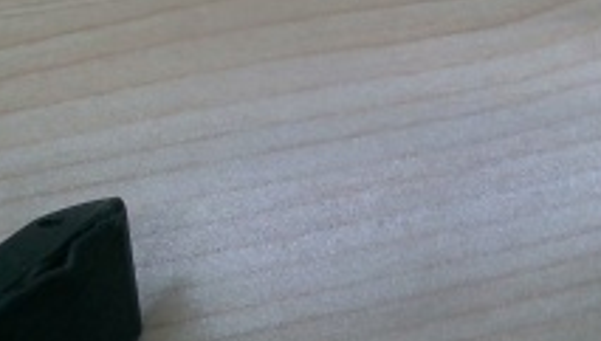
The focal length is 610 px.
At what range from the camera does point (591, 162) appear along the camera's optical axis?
0.342 ft

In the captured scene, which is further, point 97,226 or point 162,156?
point 162,156

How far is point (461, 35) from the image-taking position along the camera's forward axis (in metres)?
0.120

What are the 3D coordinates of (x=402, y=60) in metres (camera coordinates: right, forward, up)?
(0.020, 0.118, 0.021)

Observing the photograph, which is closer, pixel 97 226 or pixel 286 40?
pixel 97 226

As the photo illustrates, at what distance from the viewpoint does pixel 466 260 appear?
9.9 cm

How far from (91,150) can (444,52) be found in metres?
0.069

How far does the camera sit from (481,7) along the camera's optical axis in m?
0.122

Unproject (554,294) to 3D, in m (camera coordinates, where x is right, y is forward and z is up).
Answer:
(0.041, 0.095, -0.020)

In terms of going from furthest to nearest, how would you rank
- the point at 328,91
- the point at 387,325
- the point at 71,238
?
the point at 328,91, the point at 387,325, the point at 71,238

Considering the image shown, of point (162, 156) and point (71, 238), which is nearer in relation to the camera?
point (71, 238)

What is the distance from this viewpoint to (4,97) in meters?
0.124

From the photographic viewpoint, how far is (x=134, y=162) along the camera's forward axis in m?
0.115

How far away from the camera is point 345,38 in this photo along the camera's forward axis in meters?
0.122

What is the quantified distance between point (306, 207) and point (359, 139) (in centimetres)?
1.6

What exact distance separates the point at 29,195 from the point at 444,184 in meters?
0.073

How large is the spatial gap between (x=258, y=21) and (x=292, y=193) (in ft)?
0.129

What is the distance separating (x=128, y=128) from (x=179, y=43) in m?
0.021

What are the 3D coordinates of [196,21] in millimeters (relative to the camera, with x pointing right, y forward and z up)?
(-21, 128, 30)

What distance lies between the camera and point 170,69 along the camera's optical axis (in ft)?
0.404

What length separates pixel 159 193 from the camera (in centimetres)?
11.1

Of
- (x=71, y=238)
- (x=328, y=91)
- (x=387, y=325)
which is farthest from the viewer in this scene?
(x=328, y=91)

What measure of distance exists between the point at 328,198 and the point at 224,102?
0.028 m
